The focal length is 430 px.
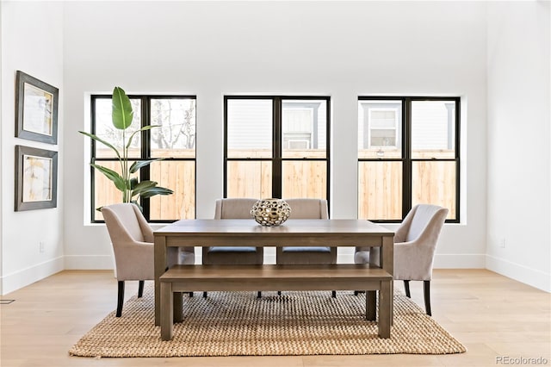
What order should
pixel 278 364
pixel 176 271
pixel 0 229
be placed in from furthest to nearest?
pixel 0 229 > pixel 176 271 > pixel 278 364

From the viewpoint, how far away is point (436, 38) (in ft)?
17.3

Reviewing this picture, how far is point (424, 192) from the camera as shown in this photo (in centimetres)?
545

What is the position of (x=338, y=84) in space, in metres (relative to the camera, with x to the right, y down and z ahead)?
(0.78, -1.21, 5.25)

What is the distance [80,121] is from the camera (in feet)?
17.1

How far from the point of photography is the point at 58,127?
16.5 feet

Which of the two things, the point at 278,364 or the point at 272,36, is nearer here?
the point at 278,364

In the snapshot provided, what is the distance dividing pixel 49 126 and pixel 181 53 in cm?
172

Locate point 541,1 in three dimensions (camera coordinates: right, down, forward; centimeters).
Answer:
(267, -183, 429)

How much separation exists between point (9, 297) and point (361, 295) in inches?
126

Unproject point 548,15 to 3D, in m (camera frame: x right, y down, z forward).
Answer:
(2.67, -1.65, 4.18)

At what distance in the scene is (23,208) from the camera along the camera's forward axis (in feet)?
14.1

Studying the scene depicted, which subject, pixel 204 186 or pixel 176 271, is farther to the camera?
pixel 204 186

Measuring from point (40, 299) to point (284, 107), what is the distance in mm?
3387

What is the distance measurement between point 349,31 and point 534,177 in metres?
2.64

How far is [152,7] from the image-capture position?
5184 mm

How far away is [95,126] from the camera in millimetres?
5383

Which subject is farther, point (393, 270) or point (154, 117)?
point (154, 117)

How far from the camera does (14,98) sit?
4207 mm

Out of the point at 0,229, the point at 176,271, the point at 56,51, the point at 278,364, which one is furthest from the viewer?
the point at 56,51

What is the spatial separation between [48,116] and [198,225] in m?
2.65

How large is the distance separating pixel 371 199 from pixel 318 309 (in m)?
2.30

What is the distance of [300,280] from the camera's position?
9.03 ft
